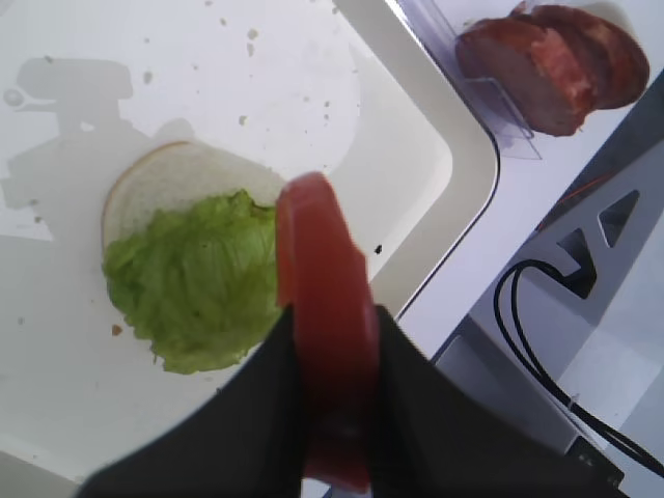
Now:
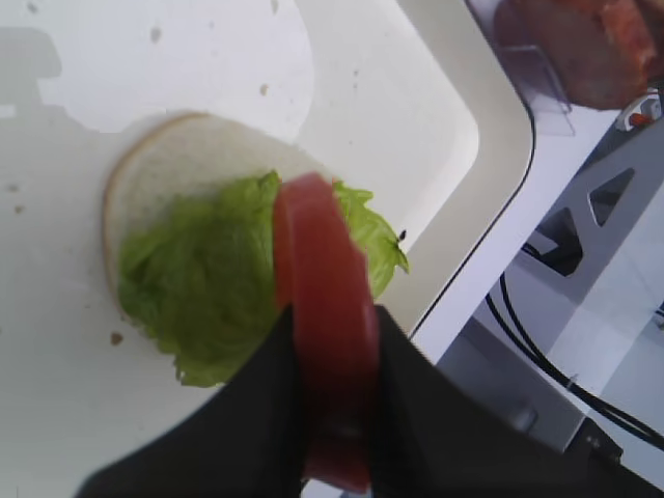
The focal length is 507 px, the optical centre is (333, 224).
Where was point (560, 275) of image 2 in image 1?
[578, 297]
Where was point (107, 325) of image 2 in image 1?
[109, 318]
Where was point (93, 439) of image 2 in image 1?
[95, 416]
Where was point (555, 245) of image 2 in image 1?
[578, 266]
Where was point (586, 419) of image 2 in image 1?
[579, 438]
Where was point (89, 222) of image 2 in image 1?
[92, 231]
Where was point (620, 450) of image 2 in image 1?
[621, 475]
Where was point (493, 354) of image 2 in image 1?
[502, 372]
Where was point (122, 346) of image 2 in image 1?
[121, 336]
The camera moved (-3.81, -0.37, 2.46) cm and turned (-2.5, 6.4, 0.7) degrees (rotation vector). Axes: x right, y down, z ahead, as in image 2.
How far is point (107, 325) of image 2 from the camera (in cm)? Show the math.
Same point in image 1: (109, 318)
Lens distortion: small
Without the rotation = (109, 318) rotated by (2.5, -6.4, -0.7) degrees = (41, 303)
Parallax in x = 41 - 107 = -66 px
Pixels from centre = 41 - 333 = -292 px
Depth = (focal length * move right - pixels from centre * move ahead) / parallax = (507 * (-3.81) - (-292) * 2.46) / (-66) = (-1931.67 - (-718.32)) / (-66) = -1213.35 / (-66) = 18.4 cm
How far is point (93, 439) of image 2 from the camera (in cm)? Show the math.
Same point in image 1: (95, 416)
Lens distortion: small
Without the rotation = (95, 416) rotated by (2.5, -6.4, -0.7) degrees = (29, 405)
Parallax in x = 29 - 93 = -64 px
Pixels from centre = 29 - 333 = -304 px
Depth = (focal length * move right - pixels from centre * move ahead) / parallax = (507 * (-3.81) - (-304) * 2.46) / (-64) = (-1931.67 - (-747.84)) / (-64) = -1183.83 / (-64) = 18.5 cm
